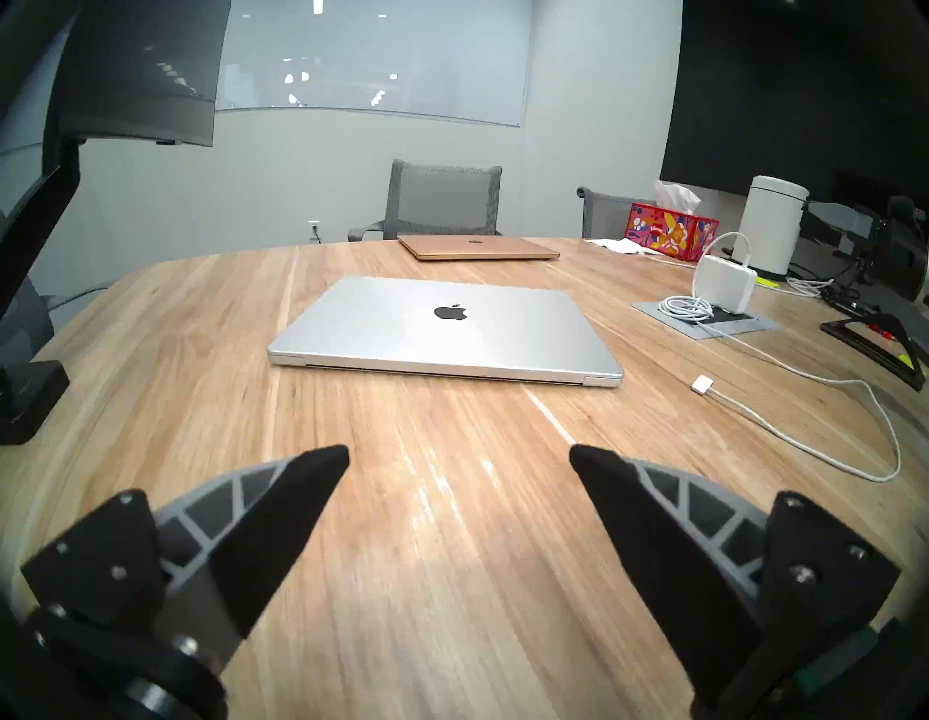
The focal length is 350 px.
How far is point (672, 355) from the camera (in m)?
0.376
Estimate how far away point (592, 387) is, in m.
0.310
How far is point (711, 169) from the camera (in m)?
1.093
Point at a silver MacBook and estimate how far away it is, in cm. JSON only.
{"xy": [369, 323], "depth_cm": 35.2}
